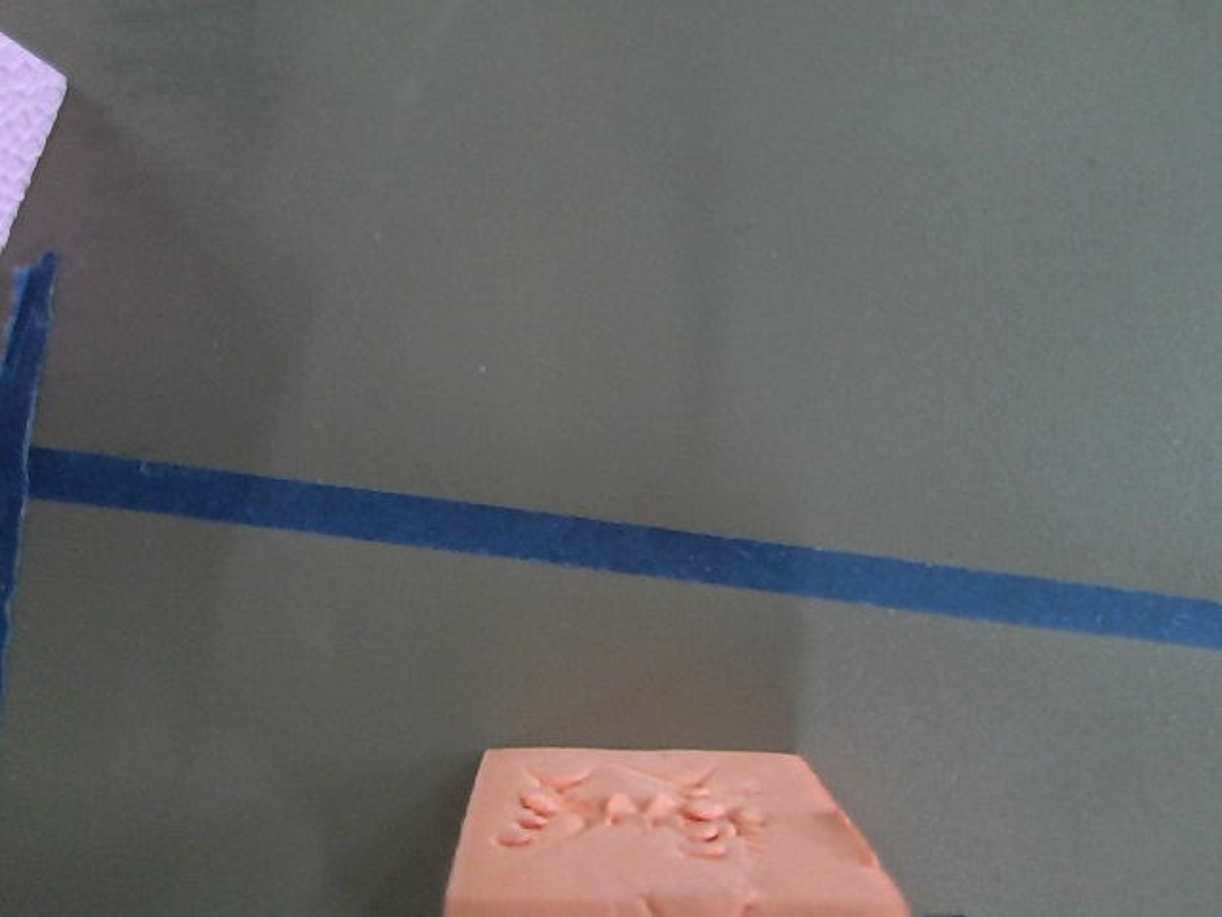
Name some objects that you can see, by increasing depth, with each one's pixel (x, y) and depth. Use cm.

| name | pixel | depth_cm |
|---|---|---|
| orange foam block | [547, 831] | 13.5 |
| blue tape strip | [27, 331] | 16.7 |
| blue tape strip | [84, 478] | 16.8 |

